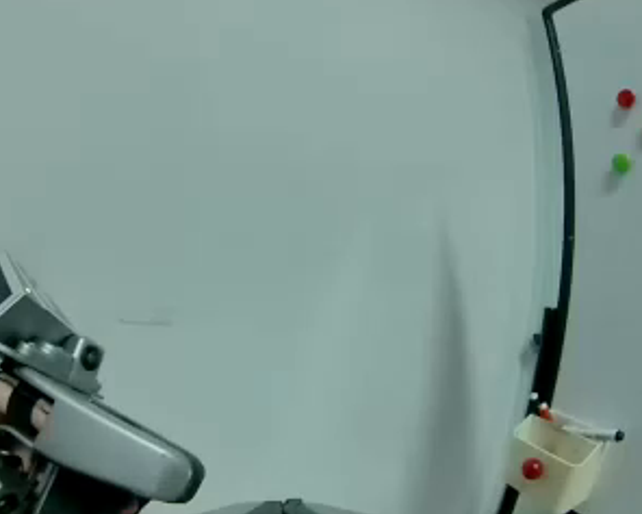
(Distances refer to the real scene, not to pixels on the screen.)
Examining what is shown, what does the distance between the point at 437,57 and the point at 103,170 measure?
102.4 cm

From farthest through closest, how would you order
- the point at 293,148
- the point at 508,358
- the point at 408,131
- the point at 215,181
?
the point at 508,358
the point at 408,131
the point at 293,148
the point at 215,181

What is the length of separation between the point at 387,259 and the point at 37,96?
0.913m

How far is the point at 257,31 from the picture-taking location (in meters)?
0.765

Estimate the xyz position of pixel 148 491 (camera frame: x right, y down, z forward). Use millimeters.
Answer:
(-69, 92, 98)

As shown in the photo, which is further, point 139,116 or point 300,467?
point 300,467

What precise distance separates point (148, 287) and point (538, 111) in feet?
5.135

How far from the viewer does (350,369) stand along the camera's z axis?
31.67 inches

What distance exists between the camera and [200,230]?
678 millimetres

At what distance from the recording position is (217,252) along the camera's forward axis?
27.14 inches

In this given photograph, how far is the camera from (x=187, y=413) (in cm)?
62.8

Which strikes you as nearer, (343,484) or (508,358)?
(343,484)

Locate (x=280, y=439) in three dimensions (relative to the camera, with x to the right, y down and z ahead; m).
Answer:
(-0.094, 0.444, 0.713)

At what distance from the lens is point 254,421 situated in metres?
0.691

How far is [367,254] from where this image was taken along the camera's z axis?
84.4 cm

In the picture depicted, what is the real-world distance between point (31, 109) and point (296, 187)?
2.031 ft

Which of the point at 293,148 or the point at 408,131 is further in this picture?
the point at 408,131

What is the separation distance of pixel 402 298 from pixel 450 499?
803 mm

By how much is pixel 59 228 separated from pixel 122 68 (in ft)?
1.251

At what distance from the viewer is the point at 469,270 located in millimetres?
998

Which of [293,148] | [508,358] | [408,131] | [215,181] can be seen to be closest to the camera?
[215,181]

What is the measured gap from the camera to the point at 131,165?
0.628 meters

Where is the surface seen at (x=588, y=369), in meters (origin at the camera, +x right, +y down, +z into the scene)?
(0.415, 0.150, 0.411)
